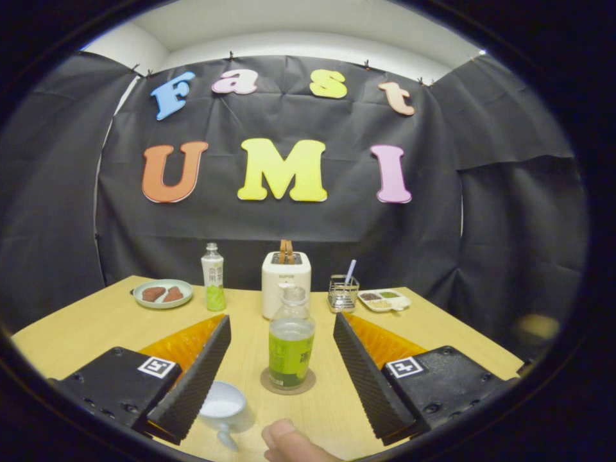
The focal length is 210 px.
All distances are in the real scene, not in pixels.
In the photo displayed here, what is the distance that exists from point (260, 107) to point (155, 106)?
0.587m

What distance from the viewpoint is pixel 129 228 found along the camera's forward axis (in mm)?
663

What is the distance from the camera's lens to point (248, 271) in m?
0.768

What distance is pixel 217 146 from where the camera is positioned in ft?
2.378

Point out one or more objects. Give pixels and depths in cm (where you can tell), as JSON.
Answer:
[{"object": "round brown coaster", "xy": [287, 390]}, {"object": "small snack tray", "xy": [384, 299], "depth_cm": 63.8}, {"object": "white toaster", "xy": [285, 276], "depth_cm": 49.1}, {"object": "clear bottle", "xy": [290, 340]}, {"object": "wire holder", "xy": [343, 293]}, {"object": "wooden table", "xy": [80, 333]}]

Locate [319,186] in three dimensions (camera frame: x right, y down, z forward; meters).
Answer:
(0.047, -0.202, 0.802)

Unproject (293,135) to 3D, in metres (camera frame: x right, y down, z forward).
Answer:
(-0.050, -0.463, 0.782)

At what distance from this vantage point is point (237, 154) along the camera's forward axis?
75.0 cm

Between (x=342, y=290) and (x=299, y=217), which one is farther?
(x=299, y=217)

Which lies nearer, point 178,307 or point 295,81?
point 178,307

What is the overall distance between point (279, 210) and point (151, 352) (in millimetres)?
736

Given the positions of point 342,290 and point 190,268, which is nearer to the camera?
point 342,290

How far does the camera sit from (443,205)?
85.0 cm

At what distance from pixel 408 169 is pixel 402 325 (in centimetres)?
74.2

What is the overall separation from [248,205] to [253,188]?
0.078 m

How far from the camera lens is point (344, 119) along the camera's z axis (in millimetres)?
807

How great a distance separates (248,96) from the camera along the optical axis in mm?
728

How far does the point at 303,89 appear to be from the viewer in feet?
2.495
